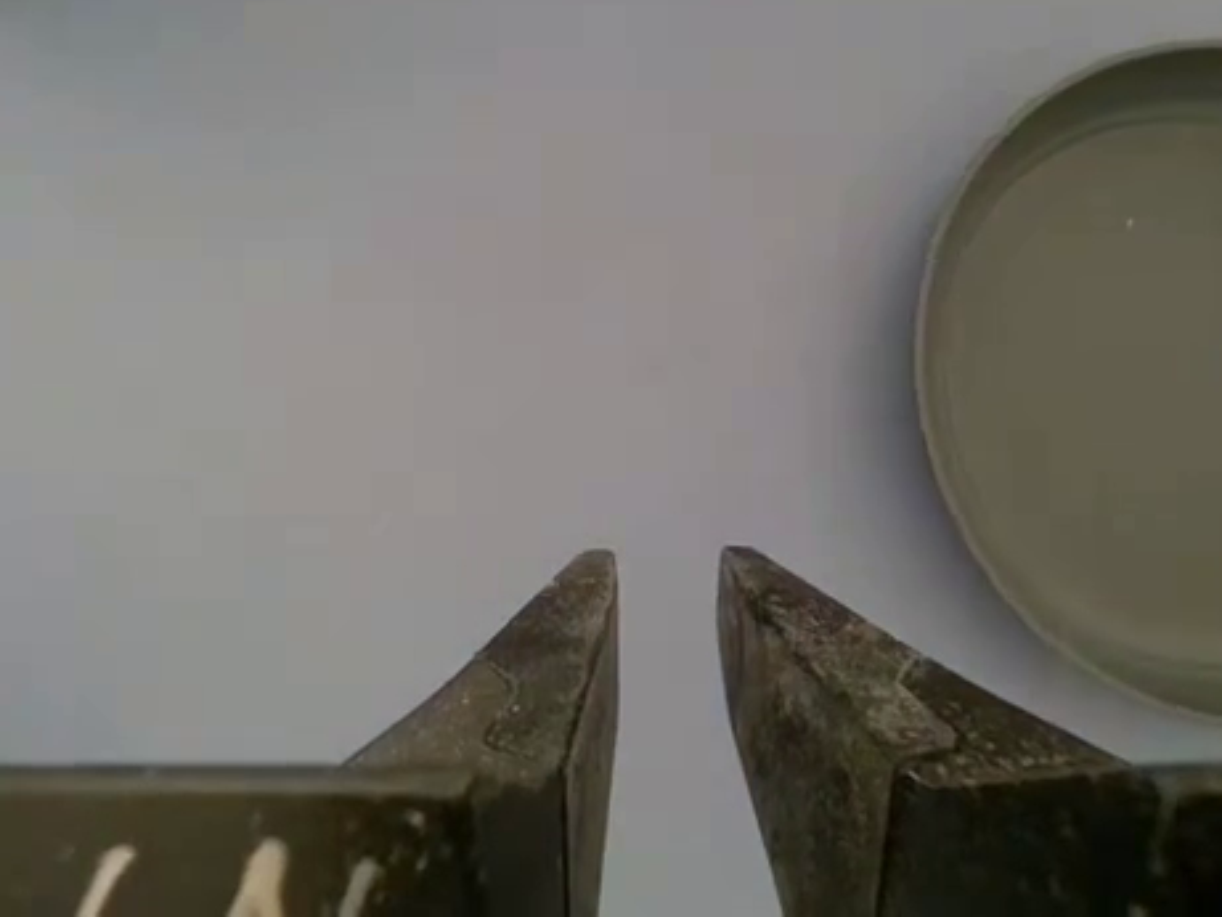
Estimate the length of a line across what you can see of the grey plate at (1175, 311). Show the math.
Actual span: about 18.9 cm
Opposite edges: (1174, 49), (1174, 703)
Apparent span = 703 - 49 = 654 px
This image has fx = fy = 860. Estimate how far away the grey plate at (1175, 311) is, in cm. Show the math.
Depth = focal length * actual span / apparent span = 860 * 18.9 / 654 = 24.9 cm
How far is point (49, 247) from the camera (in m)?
0.238
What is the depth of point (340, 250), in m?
0.246
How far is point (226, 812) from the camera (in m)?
0.035
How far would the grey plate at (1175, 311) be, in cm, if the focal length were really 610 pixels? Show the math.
Depth = focal length * actual span / apparent span = 610 * 18.9 / 654 = 17.6 cm
